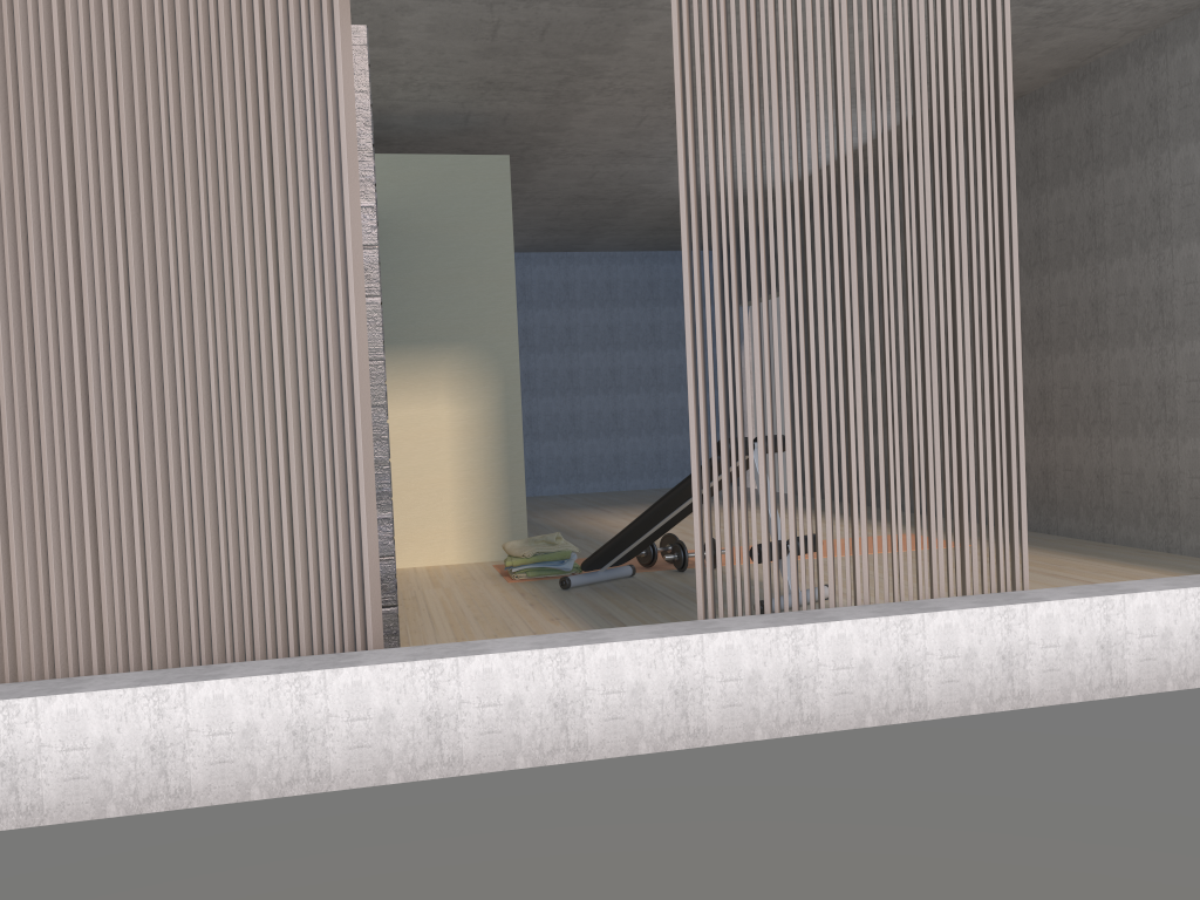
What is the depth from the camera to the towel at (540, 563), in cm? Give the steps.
Edge pixels: (504, 566), (575, 561)
Actual size across the view: about 40.0 cm
Size in pixels = sqrt((575 - 504)^2 + (566 - 561)^2) = 71 px
Focal length: about 1040 px
Depth = focal length * actual size / size in pixels = 1040 * 40.0 / 71 = 585.9 cm
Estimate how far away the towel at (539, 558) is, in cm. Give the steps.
Edge pixels: (504, 562), (575, 554)
Actual size across the view: about 40.2 cm
Size in pixels = sqrt((575 - 504)^2 + (562 - 554)^2) = 71 px
Depth = focal length * actual size / size in pixels = 1040 * 40.2 / 71 = 588.8 cm
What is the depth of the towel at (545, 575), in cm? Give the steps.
Edge pixels: (506, 574), (577, 571)
Actual size across the view: about 39.8 cm
Size in pixels = sqrt((577 - 506)^2 + (574 - 571)^2) = 71 px
Depth = focal length * actual size / size in pixels = 1040 * 39.8 / 71 = 583.0 cm
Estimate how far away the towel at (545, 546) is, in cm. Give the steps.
Edge pixels: (503, 550), (569, 542)
Actual size across the view: about 37.2 cm
Size in pixels = sqrt((569 - 503)^2 + (550 - 542)^2) = 66 px
Depth = focal length * actual size / size in pixels = 1040 * 37.2 / 66 = 586.2 cm
